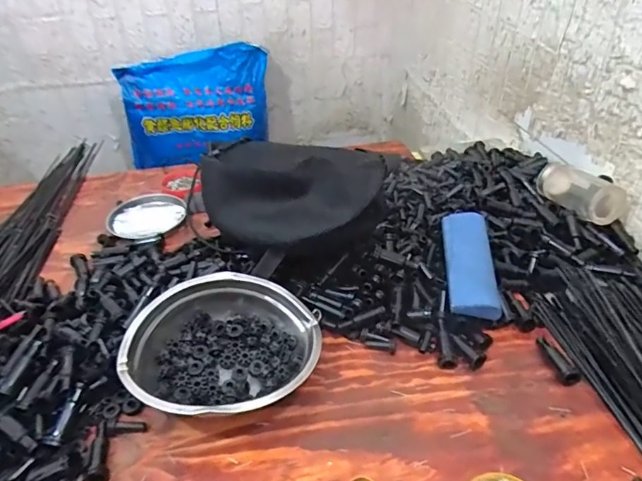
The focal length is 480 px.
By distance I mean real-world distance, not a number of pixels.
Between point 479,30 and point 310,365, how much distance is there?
1.007m

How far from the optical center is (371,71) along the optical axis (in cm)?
196.6

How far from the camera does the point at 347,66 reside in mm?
1958

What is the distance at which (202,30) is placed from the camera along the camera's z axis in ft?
5.750

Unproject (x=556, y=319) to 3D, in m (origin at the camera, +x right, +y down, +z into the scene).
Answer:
(0.315, 0.105, 0.639)

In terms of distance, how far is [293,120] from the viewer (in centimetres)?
206.9

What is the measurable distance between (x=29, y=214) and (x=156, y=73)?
2.808 ft

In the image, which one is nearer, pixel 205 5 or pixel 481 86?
pixel 481 86

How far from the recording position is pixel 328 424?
1.743ft

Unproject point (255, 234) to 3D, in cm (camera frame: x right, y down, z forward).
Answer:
(-8.9, -0.8, 65.0)

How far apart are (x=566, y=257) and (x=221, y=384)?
0.521m

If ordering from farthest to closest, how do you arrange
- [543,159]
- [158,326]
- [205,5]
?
1. [205,5]
2. [543,159]
3. [158,326]

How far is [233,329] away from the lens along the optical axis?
60.6 cm

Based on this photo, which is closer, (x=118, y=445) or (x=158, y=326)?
(x=118, y=445)

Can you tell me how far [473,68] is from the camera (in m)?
1.238

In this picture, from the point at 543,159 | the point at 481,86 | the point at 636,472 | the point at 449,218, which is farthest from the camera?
the point at 481,86

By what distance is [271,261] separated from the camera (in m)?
0.659

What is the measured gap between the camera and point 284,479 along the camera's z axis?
485mm

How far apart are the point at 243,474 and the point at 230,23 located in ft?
5.507

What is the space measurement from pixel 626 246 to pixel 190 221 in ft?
2.346

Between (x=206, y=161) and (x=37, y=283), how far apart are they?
321 millimetres

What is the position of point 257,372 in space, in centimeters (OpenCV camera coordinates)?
(-7.7, 16.0, 57.9)

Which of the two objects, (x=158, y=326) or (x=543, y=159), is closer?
(x=158, y=326)
